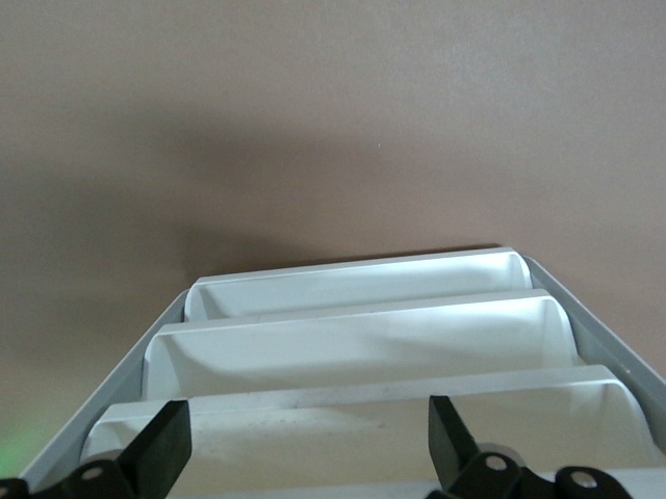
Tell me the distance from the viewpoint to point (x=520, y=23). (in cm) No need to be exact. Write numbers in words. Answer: Twenty-six centimetres.
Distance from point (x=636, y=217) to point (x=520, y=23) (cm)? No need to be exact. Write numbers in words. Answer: Seventeen centimetres.
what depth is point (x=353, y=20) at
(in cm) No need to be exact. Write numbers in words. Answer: Twenty-six centimetres.
